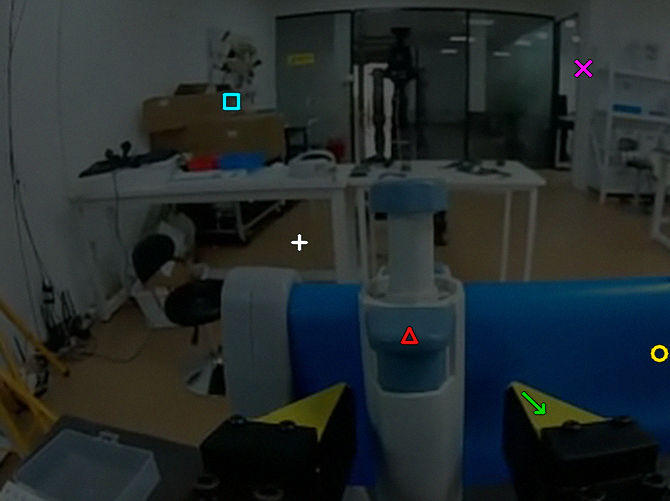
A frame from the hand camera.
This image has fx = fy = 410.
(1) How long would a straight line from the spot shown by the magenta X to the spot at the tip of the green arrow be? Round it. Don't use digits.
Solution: four hundred ninety-seven centimetres
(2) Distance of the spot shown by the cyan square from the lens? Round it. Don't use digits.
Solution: three hundred seventy-five centimetres
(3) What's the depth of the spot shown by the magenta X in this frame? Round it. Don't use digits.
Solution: three hundred sixty-nine centimetres
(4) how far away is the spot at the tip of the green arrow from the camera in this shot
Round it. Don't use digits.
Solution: eight centimetres
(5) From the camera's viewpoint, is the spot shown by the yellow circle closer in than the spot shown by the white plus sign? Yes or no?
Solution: yes
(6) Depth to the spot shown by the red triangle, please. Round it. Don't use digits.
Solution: eight centimetres
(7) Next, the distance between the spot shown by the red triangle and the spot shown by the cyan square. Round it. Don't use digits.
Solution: four hundred eight centimetres
